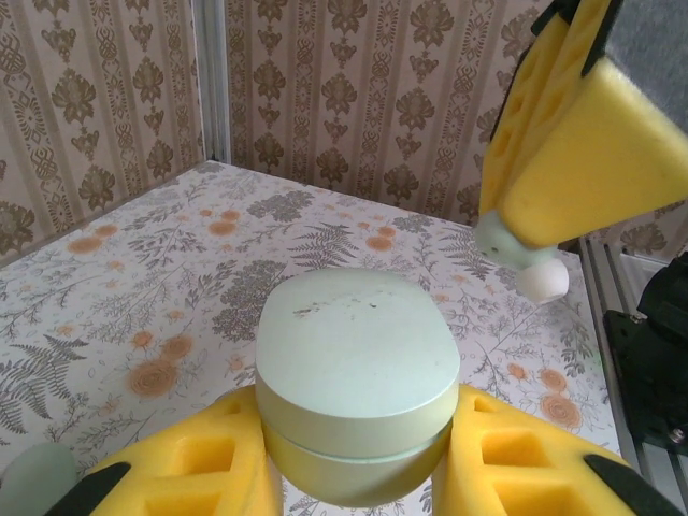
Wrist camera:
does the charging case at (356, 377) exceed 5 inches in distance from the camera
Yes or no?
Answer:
No.
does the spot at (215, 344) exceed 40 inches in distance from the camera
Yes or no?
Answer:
No.
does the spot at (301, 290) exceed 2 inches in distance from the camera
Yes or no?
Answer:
Yes.
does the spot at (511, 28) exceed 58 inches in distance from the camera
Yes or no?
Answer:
No.
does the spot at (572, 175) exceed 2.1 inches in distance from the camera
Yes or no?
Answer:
Yes.
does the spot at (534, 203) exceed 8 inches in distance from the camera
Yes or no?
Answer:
No.
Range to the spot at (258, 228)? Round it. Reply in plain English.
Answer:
25 inches or so.
